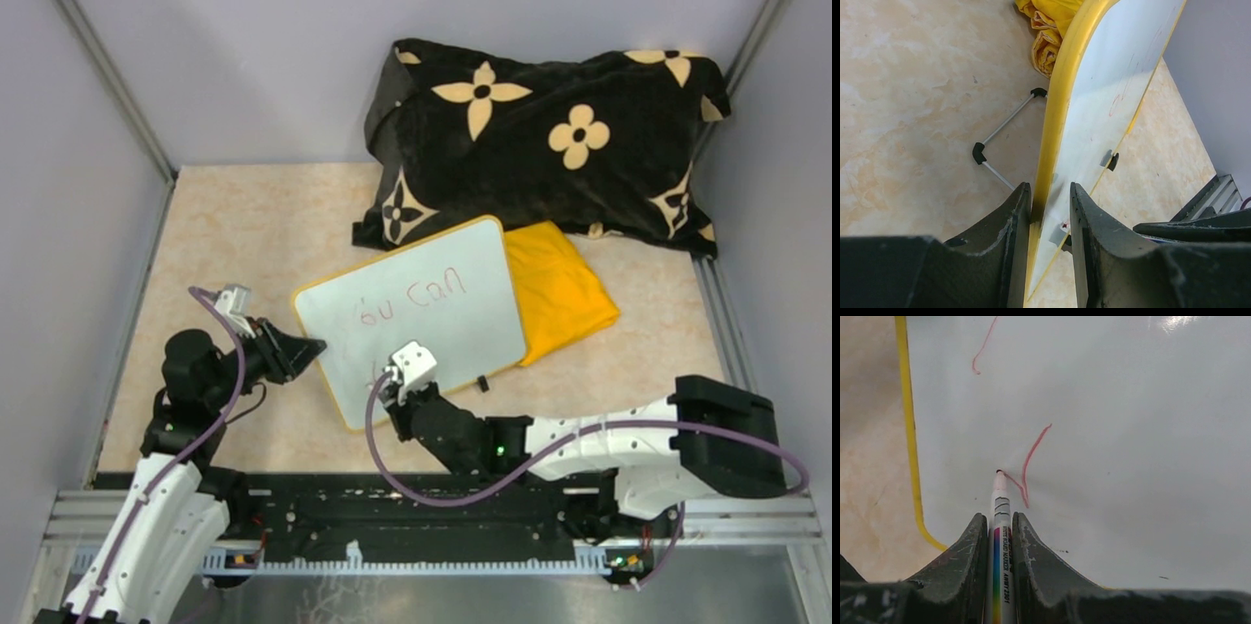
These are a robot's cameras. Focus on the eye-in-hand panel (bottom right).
What depth does the camera see the red stroke seen at (1025, 469) at? Answer in meters. Digits only. Answer: 0.200
Say which is nearer to the lens: the spot at (1203, 549) or the marker seen at (1000, 542). Answer: marker seen at (1000, 542)
quick q: the spot at (944, 458) farther from cam than the spot at (1180, 400)? Answer: Yes.
What's the depth of the spot at (999, 358) in this frame? Answer in meters. Digits only. Answer: 0.171
